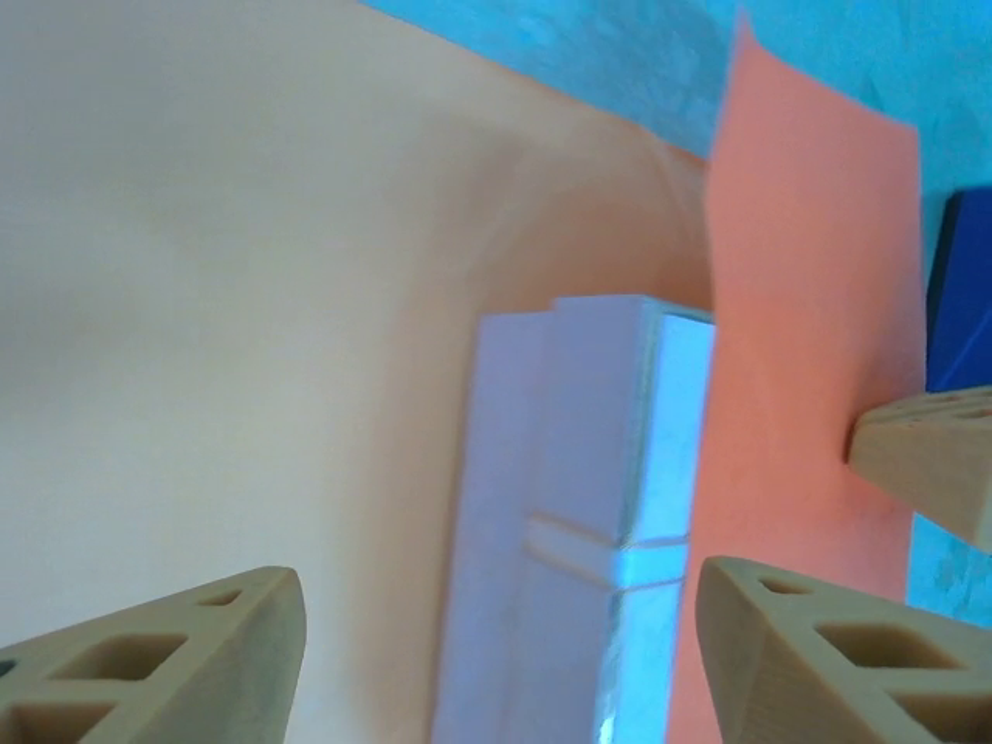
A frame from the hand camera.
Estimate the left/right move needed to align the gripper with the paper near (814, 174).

Best guess: 9.0 cm to the right.

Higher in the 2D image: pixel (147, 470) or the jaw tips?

Pixel (147, 470) is higher in the 2D image.

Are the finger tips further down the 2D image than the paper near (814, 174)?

Yes.

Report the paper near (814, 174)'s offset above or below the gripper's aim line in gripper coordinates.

It's 4.7 cm up.

